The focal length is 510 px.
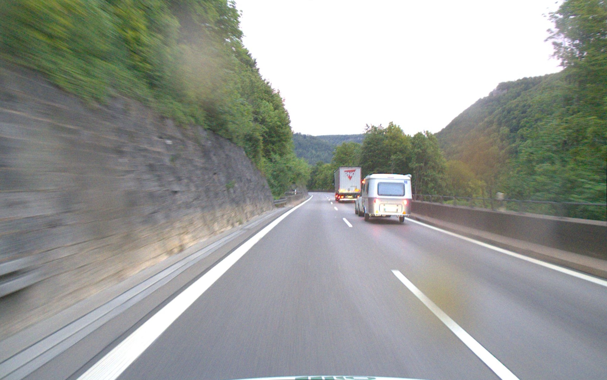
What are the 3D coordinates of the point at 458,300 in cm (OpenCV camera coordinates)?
(213, 153, 722)

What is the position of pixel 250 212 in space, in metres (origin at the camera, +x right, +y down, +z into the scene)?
(-2.87, 1.22, 25.29)

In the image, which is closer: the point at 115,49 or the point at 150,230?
the point at 150,230

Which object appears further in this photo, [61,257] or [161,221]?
[161,221]

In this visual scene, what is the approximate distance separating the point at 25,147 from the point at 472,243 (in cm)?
1266

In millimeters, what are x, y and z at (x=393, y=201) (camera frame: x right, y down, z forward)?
(3764, 616, 22712)

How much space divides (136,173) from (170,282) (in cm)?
346

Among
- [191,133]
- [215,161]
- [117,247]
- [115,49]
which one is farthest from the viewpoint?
[215,161]

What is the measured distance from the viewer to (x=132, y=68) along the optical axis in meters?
13.3

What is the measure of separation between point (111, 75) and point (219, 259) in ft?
15.0

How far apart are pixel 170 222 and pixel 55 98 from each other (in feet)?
14.6

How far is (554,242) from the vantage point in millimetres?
13050

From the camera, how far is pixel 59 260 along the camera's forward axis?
650cm

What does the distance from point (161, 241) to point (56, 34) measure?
4.36 m

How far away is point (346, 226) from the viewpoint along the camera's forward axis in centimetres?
2131

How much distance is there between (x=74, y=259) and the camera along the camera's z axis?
6854 millimetres

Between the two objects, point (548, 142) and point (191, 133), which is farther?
point (548, 142)

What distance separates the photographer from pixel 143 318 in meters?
5.98

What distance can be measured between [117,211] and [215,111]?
1356cm

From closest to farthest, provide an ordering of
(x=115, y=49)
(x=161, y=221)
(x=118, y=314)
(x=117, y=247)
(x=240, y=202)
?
1. (x=118, y=314)
2. (x=117, y=247)
3. (x=161, y=221)
4. (x=115, y=49)
5. (x=240, y=202)

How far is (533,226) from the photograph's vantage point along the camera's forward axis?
1431cm

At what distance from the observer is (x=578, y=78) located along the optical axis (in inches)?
1404

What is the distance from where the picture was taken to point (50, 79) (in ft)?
26.9
